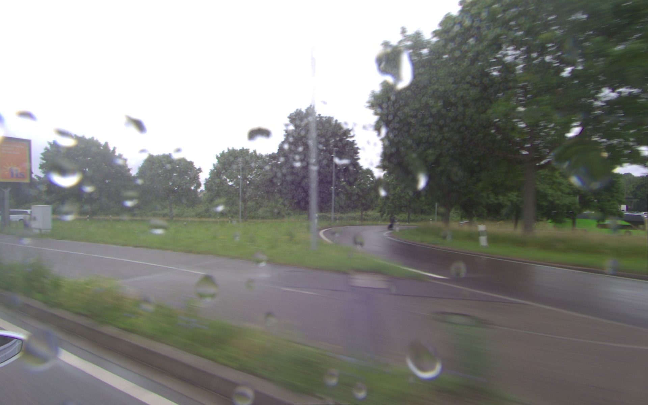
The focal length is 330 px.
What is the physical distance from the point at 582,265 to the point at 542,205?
42.3 meters

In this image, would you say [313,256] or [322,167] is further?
[322,167]

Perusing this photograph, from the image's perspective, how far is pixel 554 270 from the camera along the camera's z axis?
10.1m

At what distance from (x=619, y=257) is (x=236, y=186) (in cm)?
4872

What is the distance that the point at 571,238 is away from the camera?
1381cm

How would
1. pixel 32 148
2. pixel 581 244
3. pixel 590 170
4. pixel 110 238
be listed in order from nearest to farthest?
pixel 110 238, pixel 581 244, pixel 590 170, pixel 32 148

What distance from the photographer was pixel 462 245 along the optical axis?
651 inches

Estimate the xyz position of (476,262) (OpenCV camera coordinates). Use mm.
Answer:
(5090, 1732, 11127)

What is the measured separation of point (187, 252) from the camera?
944 centimetres

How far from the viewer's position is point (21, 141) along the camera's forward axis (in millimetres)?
20622

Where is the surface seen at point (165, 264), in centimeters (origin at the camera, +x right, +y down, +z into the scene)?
(-372, 125, 774)

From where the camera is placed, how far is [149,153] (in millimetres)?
49885

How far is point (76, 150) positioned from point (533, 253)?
182 feet

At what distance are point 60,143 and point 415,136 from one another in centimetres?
5151

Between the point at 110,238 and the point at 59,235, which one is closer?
the point at 110,238

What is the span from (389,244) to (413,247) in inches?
50.7

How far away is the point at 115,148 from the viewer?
49478 millimetres

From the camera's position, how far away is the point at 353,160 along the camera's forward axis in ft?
138

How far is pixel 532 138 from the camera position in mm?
16800

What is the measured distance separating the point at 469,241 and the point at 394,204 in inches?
2017

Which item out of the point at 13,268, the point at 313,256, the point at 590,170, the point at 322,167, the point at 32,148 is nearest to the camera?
the point at 13,268

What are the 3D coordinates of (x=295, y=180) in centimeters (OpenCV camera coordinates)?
(-330, -312, 3831)

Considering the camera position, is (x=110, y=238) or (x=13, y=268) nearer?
(x=13, y=268)
